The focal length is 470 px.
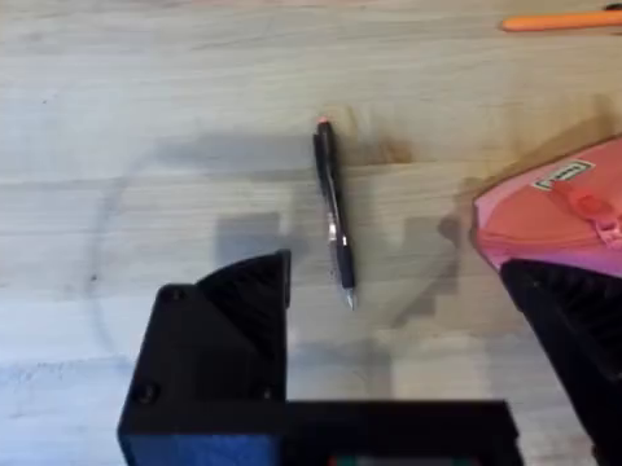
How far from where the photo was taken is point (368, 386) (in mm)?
379

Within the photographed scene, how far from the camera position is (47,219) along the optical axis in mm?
343

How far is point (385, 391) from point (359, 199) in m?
0.15

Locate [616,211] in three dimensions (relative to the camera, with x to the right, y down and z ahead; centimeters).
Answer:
(18.2, -1.3, 28.9)

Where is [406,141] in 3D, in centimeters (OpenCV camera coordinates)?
(7.3, -7.0, 36.6)

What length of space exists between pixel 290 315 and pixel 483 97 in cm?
22.5

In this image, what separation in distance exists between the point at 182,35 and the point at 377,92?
0.15 meters

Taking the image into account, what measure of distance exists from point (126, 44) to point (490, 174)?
29.1 cm

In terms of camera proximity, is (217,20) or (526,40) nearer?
(217,20)

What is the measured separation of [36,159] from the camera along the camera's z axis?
1.113ft

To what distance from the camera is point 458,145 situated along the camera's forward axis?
0.37m

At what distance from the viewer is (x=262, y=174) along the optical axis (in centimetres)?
35.7

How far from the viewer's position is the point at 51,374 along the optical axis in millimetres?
354

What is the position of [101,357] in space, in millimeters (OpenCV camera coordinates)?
(-161, 96, 356)

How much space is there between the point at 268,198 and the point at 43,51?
19.3 centimetres

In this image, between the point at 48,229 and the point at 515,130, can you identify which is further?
the point at 515,130

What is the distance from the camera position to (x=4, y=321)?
0.35 metres

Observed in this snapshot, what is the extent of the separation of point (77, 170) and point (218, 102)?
11.6 cm

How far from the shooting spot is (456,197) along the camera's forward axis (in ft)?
1.23

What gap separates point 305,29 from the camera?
352 mm
